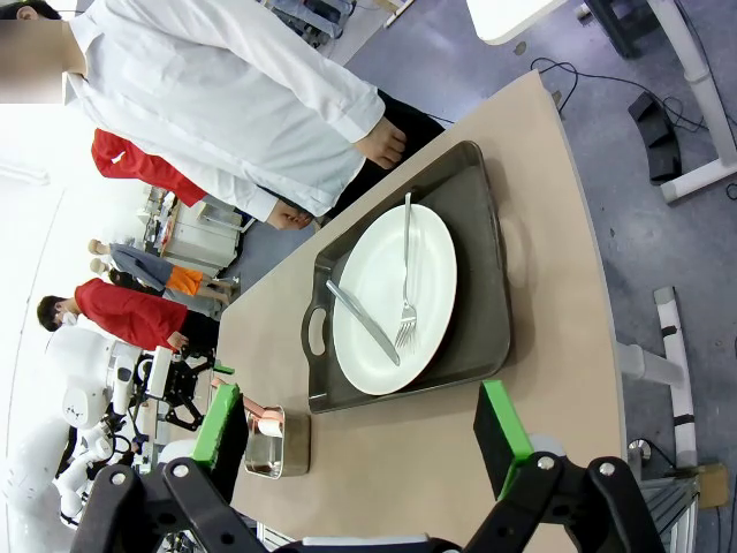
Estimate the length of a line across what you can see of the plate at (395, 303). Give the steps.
Real span: about 25.5 cm
Opposite edges: (367, 393), (423, 206)
Apparent span = sqrt((423 - 367)^2 + (393 - 206)^2) = 195 px
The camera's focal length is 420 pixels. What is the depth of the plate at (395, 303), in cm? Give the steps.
Distance = focal length * real span / apparent span = 420 * 25.5 / 195 = 54.9 cm
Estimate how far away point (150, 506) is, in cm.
8.3
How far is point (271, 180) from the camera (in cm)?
81.9
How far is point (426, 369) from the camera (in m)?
0.48
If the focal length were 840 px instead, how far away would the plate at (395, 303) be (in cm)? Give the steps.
Distance = focal length * real span / apparent span = 840 * 25.5 / 195 = 109.8 cm
